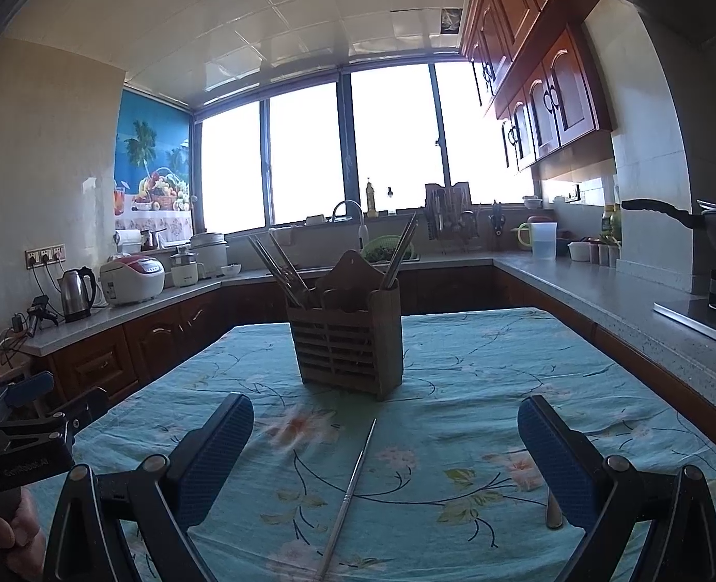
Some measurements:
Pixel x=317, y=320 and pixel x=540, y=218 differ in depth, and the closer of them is pixel x=317, y=320.
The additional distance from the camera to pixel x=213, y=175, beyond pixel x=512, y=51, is 1.41m.
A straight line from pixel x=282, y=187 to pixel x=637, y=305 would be 2.31m long.
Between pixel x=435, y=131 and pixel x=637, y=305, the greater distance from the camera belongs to pixel x=435, y=131.
